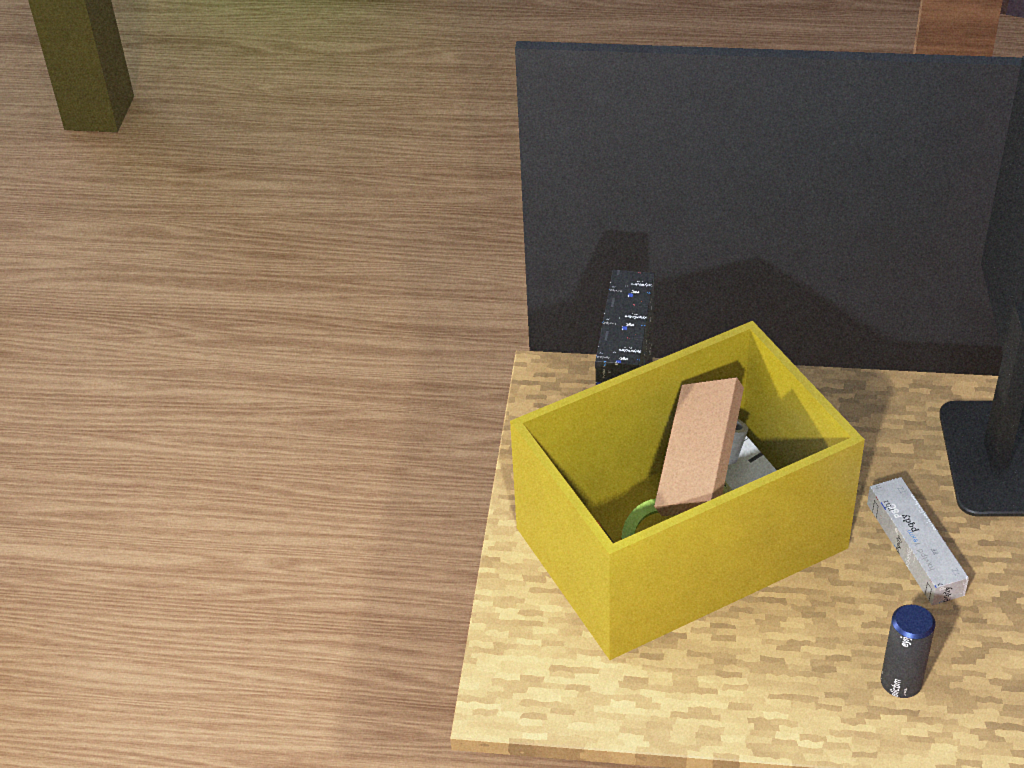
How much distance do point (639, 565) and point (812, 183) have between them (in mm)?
792

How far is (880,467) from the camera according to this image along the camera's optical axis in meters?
2.48

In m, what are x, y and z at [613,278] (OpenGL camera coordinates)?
(0.148, 0.154, -2.517)

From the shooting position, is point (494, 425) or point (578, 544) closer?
point (578, 544)

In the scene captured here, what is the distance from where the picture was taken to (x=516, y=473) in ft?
7.65

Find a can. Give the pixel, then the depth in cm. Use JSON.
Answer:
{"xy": [907, 650], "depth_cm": 212.7}

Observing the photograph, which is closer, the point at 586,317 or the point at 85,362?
the point at 586,317

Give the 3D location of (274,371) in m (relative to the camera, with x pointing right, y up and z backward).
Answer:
(-0.549, 0.029, -3.987)

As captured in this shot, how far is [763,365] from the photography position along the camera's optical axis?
237.9 cm

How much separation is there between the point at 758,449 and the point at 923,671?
45.0cm

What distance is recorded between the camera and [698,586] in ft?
7.39

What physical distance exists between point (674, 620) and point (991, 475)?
528 millimetres

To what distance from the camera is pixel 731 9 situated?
496.0cm

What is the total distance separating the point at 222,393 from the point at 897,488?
196.0 cm

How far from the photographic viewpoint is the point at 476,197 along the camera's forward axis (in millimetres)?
4405

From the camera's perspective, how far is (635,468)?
245.2 cm

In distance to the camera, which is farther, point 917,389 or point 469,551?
point 469,551

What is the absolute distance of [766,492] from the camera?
7.178ft
